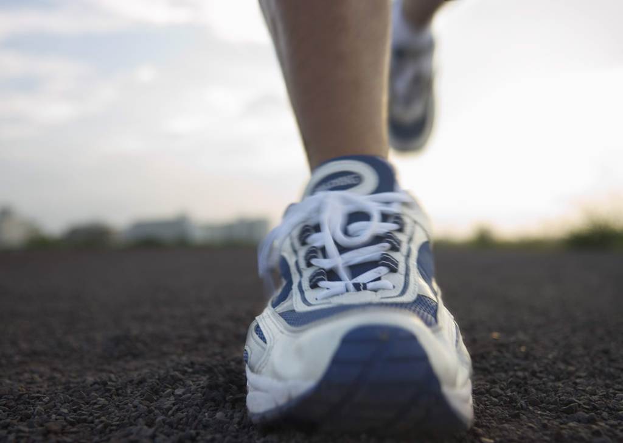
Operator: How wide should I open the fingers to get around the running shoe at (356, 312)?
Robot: 0.103 meters.
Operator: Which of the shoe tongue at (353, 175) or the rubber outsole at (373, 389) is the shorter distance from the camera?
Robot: The rubber outsole.
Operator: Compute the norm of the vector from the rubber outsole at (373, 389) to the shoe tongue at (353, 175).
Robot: 0.156 meters.
